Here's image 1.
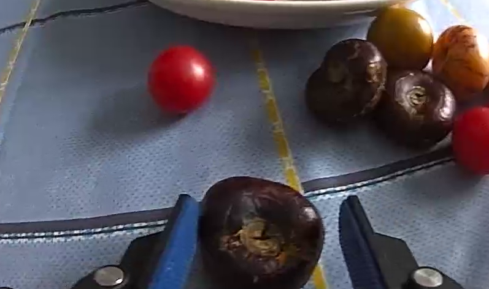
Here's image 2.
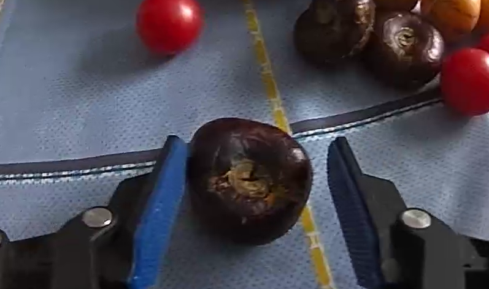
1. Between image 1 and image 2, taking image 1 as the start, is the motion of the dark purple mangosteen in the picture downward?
no
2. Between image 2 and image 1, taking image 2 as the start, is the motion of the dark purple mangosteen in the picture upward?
no
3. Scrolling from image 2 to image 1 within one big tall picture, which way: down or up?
up
